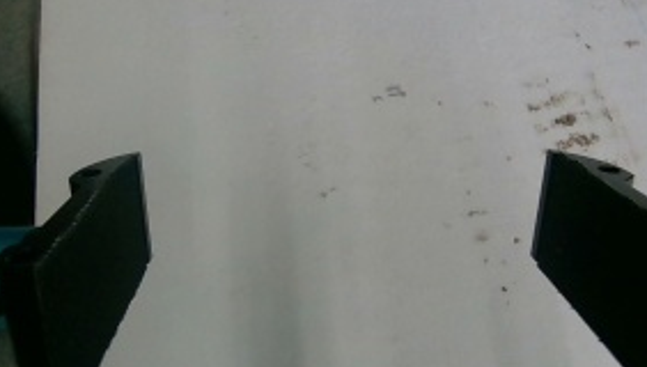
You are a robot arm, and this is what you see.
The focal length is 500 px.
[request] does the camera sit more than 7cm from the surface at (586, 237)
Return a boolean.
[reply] true
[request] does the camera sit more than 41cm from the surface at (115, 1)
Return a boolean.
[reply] false
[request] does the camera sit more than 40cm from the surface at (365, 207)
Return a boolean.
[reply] false
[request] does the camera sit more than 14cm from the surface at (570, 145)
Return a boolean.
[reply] true
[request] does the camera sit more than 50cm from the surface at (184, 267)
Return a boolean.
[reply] false
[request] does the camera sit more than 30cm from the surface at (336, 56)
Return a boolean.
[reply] false
